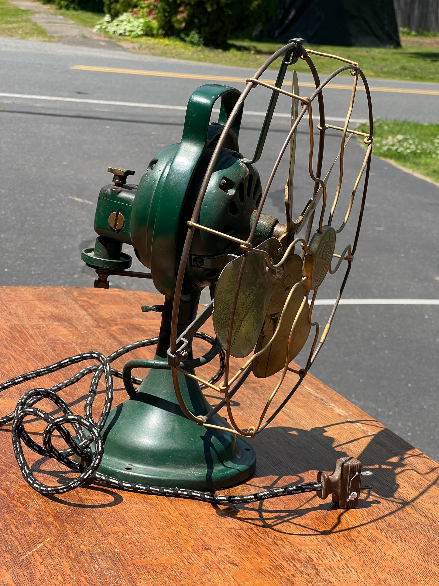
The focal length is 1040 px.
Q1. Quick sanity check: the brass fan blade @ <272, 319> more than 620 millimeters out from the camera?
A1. yes

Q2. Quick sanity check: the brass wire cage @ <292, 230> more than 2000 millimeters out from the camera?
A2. no

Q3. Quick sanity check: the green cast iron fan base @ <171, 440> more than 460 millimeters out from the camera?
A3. yes

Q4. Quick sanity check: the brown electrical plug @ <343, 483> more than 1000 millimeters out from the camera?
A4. no

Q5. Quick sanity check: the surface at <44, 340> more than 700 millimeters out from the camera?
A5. yes

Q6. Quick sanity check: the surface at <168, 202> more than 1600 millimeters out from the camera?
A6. no

